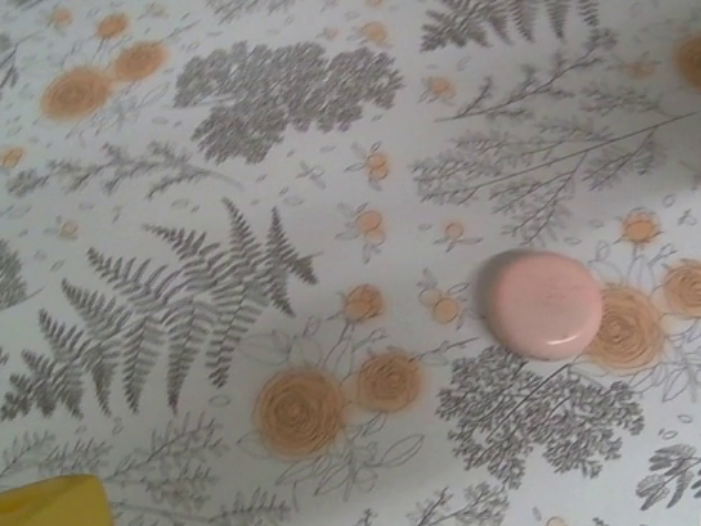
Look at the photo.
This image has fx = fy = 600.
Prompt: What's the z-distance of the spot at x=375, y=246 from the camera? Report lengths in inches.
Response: 11.6 inches

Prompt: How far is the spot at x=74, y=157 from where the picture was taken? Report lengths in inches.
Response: 13.6 inches

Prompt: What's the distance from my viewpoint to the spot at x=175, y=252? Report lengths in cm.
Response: 30.8 centimetres

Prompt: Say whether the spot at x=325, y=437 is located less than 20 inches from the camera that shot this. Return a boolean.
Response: true

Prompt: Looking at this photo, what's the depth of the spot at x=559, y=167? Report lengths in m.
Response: 0.302 metres

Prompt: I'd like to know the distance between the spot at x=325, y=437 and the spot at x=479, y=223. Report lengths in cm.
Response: 12.6 centimetres

